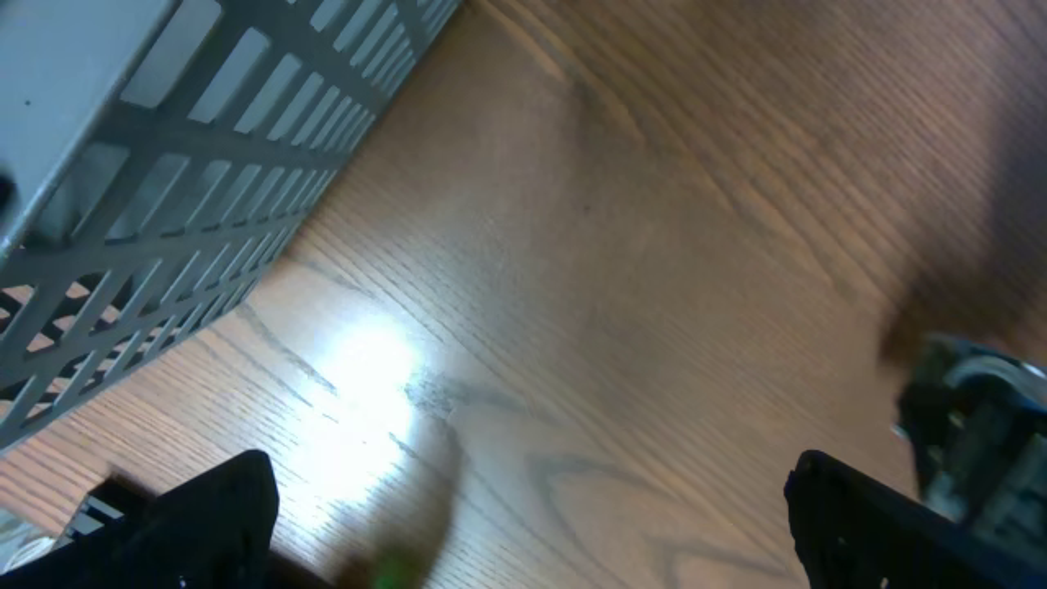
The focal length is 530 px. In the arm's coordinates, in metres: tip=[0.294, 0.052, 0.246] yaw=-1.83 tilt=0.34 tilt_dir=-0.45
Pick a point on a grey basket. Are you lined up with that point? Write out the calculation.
Grey basket: pixel (169, 188)
Spot straight below the gripper: (499, 298)
Offset right in the image ≈ -0.093 m
Offset up in the image ≈ 0.056 m
Image right, in the arm's axes = (cos(yaw), sin(yaw)) = (cos(-1.83), sin(-1.83)) = (-0.256, -0.967)
Image up, in the arm's axes = (-sin(yaw), cos(yaw)) = (0.967, -0.256)
Move = offset right × image right + offset up × image up = -0.093 × (-0.256, -0.967) + 0.056 × (0.967, -0.256) = (0.078, 0.076) m
Goal = tip + move = (0.294, 0.052) + (0.078, 0.076) = (0.372, 0.128) m
Length of the move = √(0.078² + 0.076²) = 0.109 m
Lined up (within 0.02 m)? 0.109 ≥ 0.02, so no
